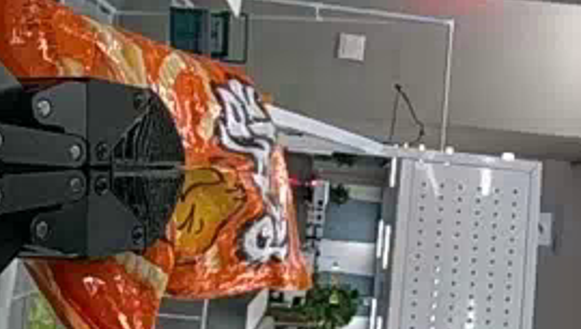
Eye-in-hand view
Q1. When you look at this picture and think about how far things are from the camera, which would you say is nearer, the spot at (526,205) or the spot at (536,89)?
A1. The spot at (526,205)

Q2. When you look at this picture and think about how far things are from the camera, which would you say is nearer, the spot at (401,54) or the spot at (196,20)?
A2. The spot at (196,20)

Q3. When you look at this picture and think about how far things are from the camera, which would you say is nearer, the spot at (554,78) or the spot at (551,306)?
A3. The spot at (554,78)

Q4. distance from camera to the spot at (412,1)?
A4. 2.33 m

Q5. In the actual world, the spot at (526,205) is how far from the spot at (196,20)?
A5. 1.61 m

